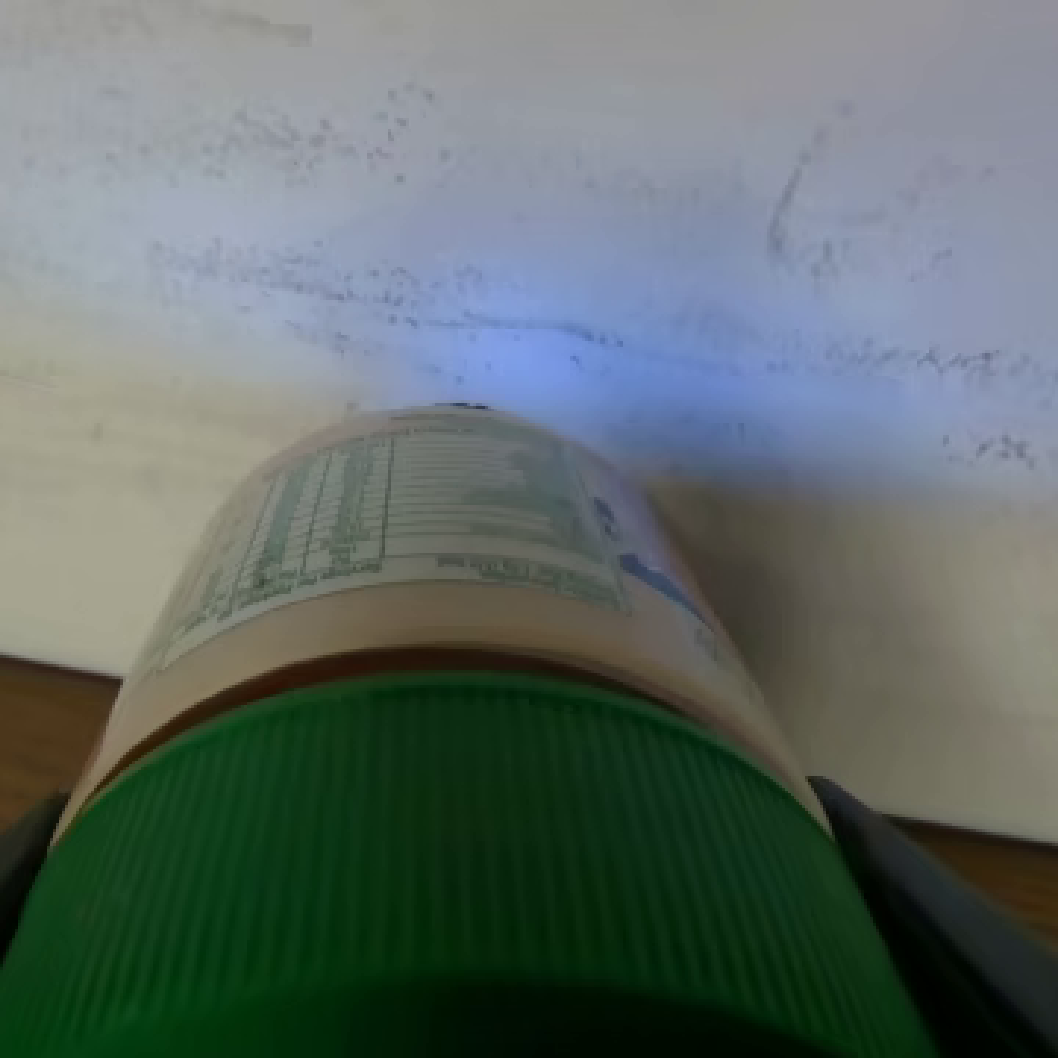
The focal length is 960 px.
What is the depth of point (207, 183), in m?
0.13
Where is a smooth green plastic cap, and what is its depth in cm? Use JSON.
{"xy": [430, 862], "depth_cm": 5.0}
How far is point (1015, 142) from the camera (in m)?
0.11
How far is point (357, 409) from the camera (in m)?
0.16
